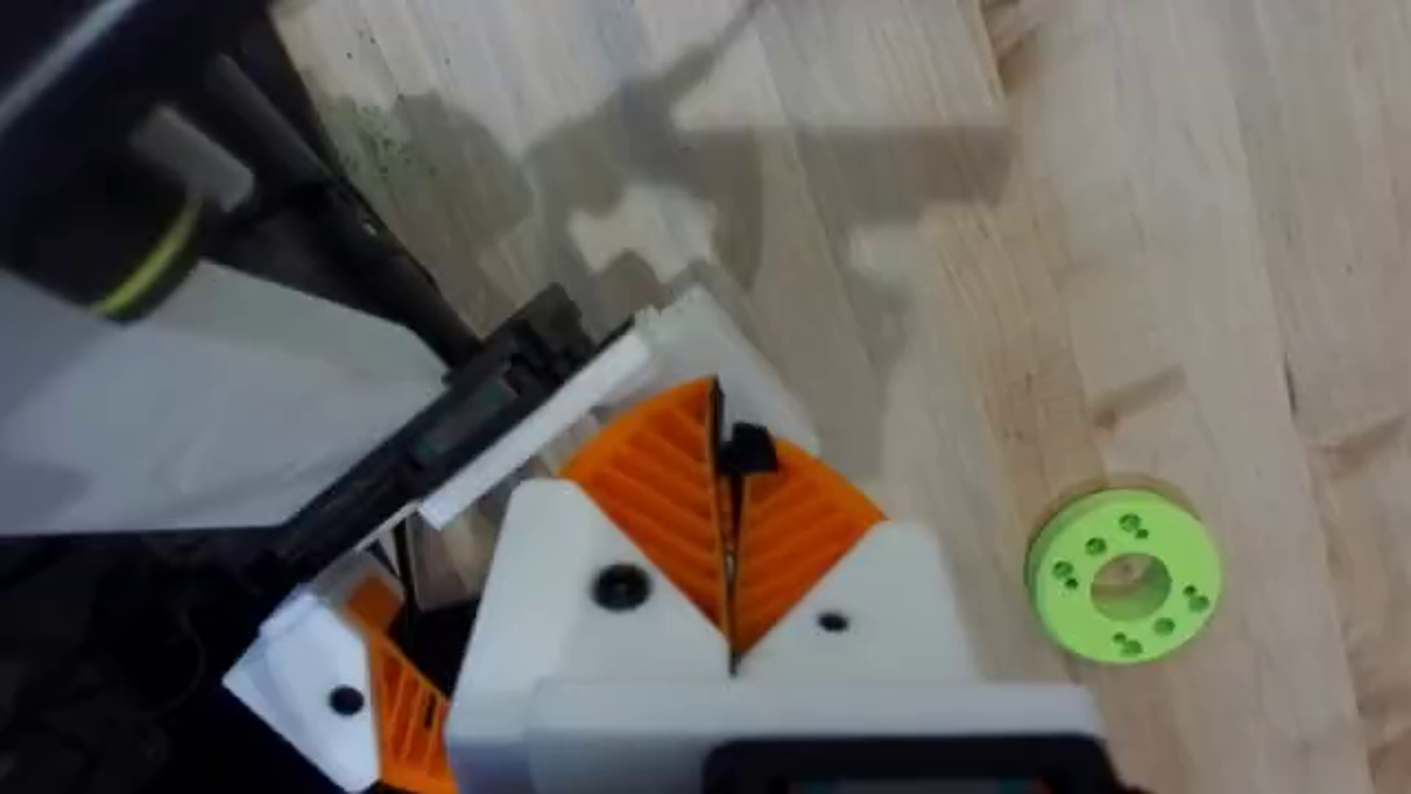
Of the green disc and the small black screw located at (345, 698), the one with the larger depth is the green disc.
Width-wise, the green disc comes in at 8.6 cm.
